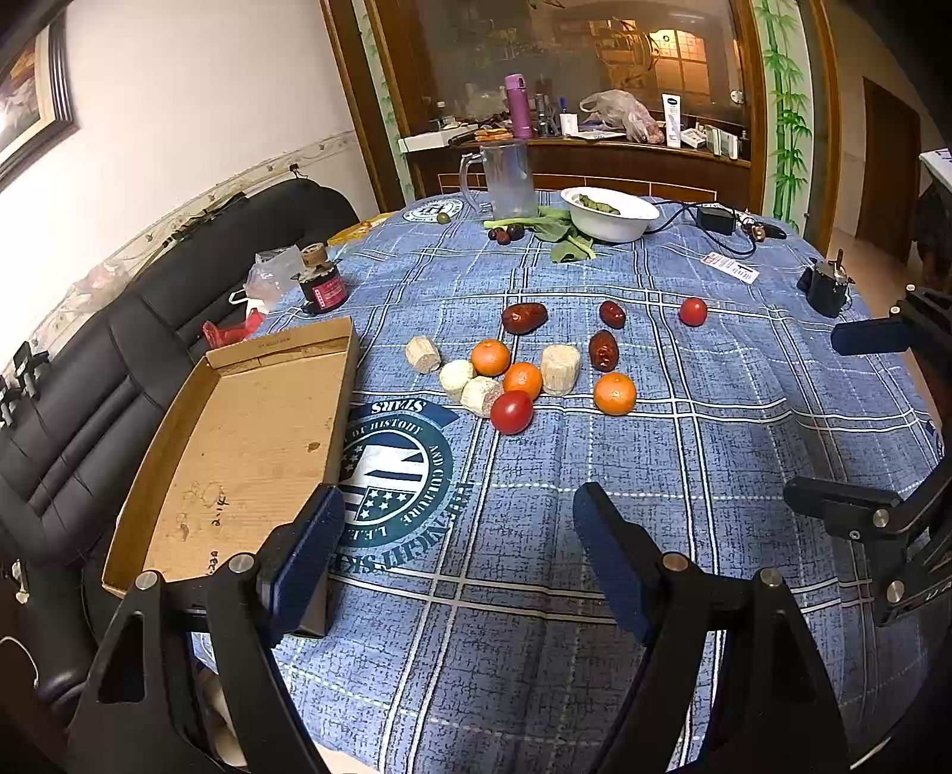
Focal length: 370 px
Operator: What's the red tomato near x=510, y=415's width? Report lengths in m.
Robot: I'd estimate 0.030 meters.
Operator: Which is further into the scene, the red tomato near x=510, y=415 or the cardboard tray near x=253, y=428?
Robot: The cardboard tray is farther.
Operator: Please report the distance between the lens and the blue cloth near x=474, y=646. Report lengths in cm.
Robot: It's about 16.1 centimeters away.
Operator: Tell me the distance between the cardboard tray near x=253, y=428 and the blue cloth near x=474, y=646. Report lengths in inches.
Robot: I'd say 10.7 inches.
